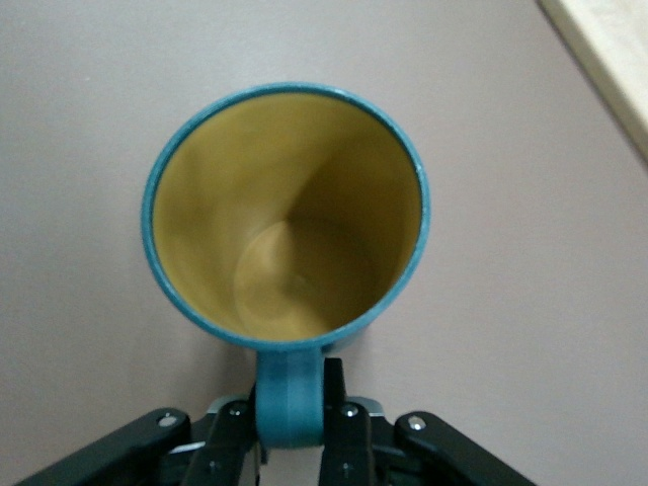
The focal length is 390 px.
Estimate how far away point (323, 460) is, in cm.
9.1
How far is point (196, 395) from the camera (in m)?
0.19
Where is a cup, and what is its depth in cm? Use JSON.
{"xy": [287, 205], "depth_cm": 18.3}
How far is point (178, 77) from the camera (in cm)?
25.9
